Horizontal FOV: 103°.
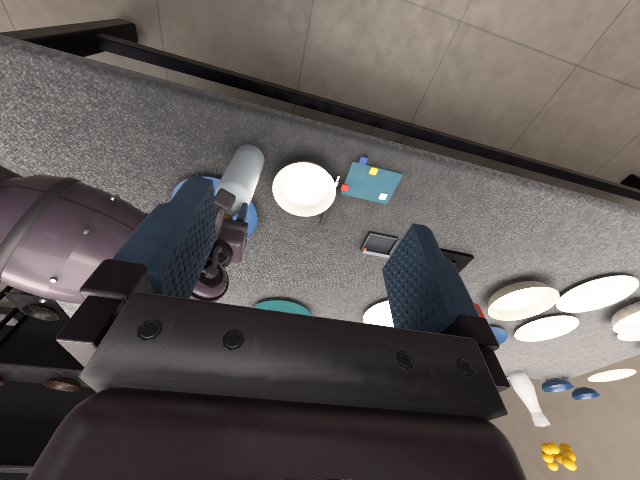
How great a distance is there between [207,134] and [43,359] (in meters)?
3.25

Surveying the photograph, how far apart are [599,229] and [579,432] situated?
3968mm

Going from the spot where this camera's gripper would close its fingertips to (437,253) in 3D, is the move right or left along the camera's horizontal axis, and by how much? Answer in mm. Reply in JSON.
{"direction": "right", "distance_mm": 57}

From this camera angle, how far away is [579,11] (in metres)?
1.02

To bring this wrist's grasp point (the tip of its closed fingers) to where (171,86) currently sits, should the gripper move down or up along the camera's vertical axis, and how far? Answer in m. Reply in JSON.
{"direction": "up", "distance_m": 0.319}

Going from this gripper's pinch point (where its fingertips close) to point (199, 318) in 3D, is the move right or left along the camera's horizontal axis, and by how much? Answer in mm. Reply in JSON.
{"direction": "left", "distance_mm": 24}

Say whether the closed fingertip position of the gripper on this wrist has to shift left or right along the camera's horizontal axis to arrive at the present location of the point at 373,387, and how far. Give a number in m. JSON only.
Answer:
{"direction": "right", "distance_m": 0.017}

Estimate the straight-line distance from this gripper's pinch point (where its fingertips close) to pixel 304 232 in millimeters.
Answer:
678

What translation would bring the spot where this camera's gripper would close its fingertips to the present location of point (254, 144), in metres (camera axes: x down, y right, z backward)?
(-0.225, -0.152, -0.479)

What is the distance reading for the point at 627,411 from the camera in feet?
8.88

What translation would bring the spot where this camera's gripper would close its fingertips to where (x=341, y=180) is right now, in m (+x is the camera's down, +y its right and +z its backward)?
(-0.154, 0.062, -0.545)

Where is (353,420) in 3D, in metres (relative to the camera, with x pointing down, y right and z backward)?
(0.038, 0.007, -0.053)

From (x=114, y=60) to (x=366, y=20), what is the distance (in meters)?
1.12

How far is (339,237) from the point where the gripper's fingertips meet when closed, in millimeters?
694

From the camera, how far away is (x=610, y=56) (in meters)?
1.12

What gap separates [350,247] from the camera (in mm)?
853

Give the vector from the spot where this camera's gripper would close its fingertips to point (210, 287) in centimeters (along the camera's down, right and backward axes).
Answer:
(6.7, -13.9, -20.2)

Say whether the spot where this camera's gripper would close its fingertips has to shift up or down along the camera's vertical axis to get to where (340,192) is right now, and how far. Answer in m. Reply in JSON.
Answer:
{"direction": "up", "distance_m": 0.125}

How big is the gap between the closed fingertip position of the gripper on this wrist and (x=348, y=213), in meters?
0.63

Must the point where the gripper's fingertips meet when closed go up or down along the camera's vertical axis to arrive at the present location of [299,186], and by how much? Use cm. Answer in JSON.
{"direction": "up", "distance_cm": 13.9}
